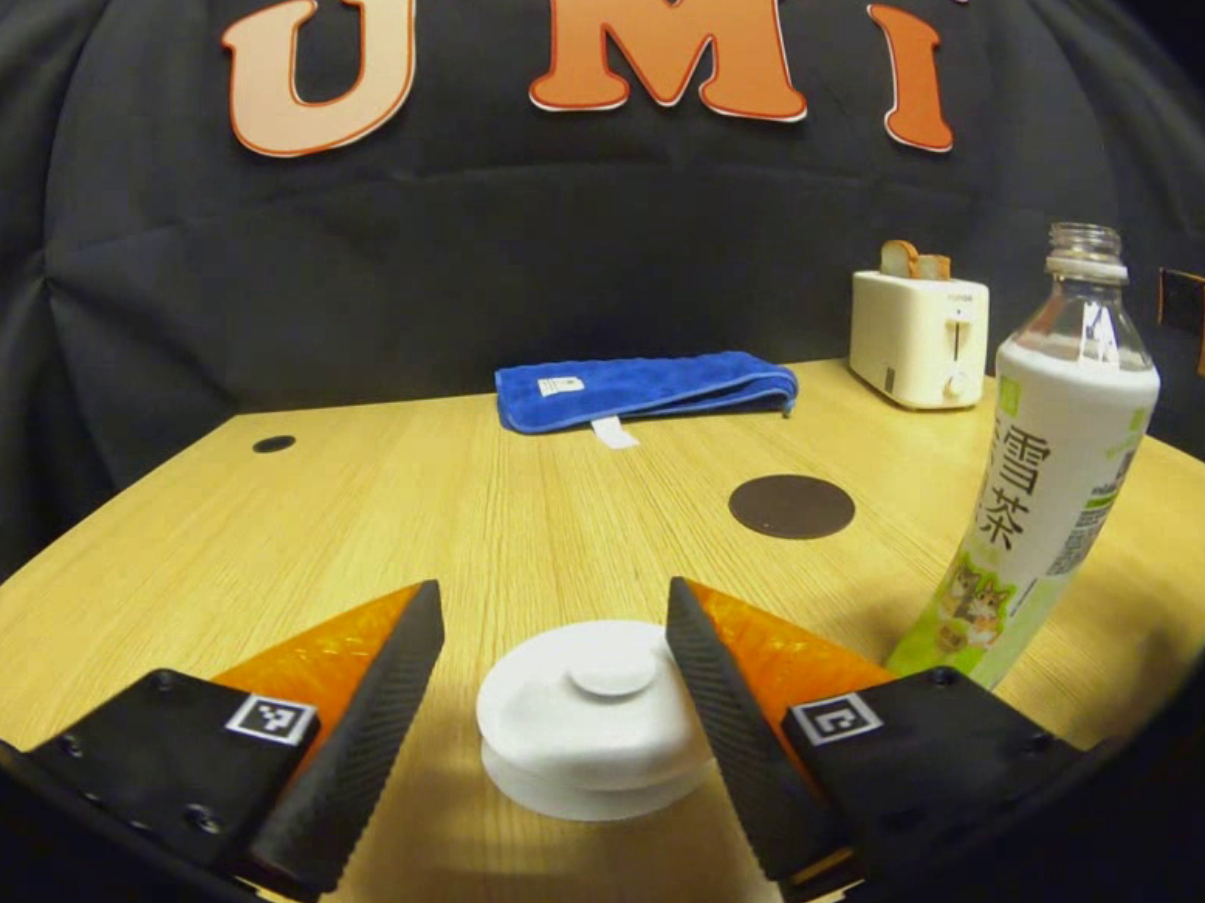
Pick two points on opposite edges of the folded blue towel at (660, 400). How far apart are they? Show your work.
Actual span ≈ 32.5 cm
Edges: (498, 411), (796, 391)
Span in pixels = √((796 - 498)² + (411 - 391)²) = 299 px
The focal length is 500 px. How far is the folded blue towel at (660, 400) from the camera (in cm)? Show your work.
Distance = focal length × actual span / span in pixels = 500 × 32.5 / 299 = 54.3 cm
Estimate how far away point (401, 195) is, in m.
0.540
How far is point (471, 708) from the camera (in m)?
0.179
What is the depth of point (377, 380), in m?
0.636
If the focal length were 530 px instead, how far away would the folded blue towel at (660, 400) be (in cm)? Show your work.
Distance = focal length × actual span / span in pixels = 530 × 32.5 / 299 = 57.6 cm
